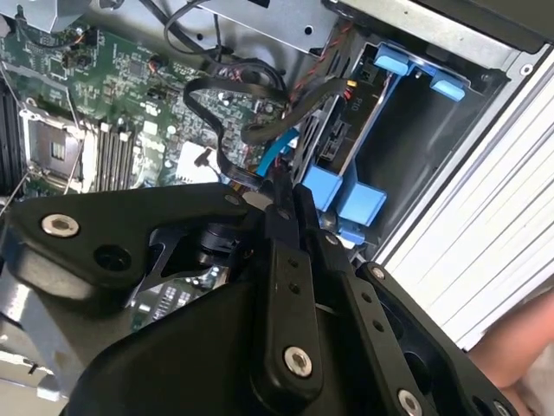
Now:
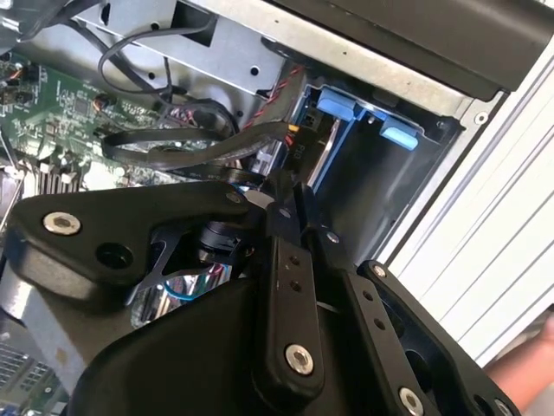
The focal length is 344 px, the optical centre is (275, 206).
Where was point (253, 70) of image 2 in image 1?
[307, 30]
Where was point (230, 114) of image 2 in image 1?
[277, 73]
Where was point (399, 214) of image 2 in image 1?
[442, 160]
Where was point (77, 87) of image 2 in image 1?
[132, 49]
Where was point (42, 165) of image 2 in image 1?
[103, 124]
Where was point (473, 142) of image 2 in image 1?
[516, 92]
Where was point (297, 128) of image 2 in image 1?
[355, 83]
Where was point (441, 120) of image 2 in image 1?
[486, 73]
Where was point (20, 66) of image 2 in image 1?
[80, 31]
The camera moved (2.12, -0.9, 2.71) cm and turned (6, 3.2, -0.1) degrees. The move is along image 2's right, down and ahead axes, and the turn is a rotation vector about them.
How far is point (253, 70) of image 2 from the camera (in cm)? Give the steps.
In image 1: (307, 30)
Lens distortion: small
With the camera's turn undone = (307, 30) rotated by (-6, -3.2, 0.1) degrees = (287, 74)
Parallax in x = 287 - 253 = 34 px
Pixels from centre = 287 - 275 = 12 px
Depth = (focal length × move right - pixels from centre × move ahead) / parallax = (344 × 2.12 - 12 × 2.71) / 34 = (729.28 - 32.52) / 34 = 696.76 / 34 = 20.5 cm
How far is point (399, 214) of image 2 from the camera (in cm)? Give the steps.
In image 1: (442, 160)
Lens distortion: small
With the camera's turn undone = (442, 160) rotated by (-6, -3.2, 0.1) degrees = (418, 197)
Parallax in x = 418 - 399 = 19 px
Pixels from centre = 418 - 275 = 143 px
Depth = (focal length × move right - pixels from centre × move ahead) / parallax = (344 × 2.12 - 143 × 2.71) / 19 = (729.28 - 387.53) / 19 = 341.75 / 19 = 18.0 cm
